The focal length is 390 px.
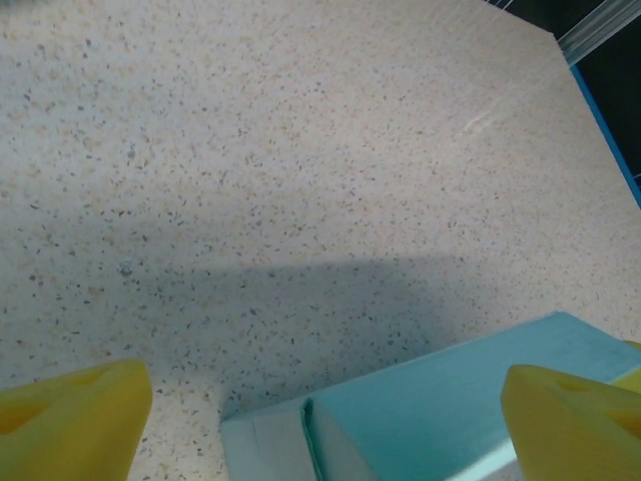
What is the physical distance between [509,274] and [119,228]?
0.316 m

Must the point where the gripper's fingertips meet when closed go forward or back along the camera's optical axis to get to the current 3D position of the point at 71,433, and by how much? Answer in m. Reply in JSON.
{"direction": "back", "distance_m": 0.026}

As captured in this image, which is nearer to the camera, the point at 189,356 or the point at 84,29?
the point at 189,356

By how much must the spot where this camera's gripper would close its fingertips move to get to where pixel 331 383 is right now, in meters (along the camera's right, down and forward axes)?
(0.005, 0.051, 0.140)

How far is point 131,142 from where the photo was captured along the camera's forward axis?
0.234 m

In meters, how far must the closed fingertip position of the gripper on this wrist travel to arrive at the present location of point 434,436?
0.044

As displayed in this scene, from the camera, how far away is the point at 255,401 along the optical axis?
209mm

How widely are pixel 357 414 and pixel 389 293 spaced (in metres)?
0.166

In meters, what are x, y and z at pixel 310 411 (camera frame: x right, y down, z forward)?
(-0.003, 0.055, 0.126)

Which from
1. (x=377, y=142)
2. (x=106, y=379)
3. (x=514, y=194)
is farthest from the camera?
(x=514, y=194)

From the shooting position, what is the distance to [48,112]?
0.715ft

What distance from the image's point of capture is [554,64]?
1.993 ft

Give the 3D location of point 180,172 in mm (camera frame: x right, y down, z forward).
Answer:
(-87, -42, 241)

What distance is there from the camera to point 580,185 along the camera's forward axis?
48.6 cm

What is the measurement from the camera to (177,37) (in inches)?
11.07

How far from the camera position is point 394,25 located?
428mm

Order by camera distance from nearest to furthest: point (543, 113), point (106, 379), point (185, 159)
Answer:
point (106, 379)
point (185, 159)
point (543, 113)

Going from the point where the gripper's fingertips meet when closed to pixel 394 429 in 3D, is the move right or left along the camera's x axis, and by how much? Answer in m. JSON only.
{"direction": "right", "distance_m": 0.021}

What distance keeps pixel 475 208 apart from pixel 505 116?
6.82 inches

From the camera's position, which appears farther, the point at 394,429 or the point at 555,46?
the point at 555,46

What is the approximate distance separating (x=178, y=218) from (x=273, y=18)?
216 mm

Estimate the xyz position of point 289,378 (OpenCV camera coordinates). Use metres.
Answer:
(-0.017, 0.079, 0.222)

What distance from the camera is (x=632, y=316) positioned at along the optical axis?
0.421 metres

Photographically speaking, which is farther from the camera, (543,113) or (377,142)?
(543,113)

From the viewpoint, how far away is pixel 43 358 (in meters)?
0.174

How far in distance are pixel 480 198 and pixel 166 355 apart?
30.8 centimetres

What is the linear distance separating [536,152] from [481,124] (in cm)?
9.1
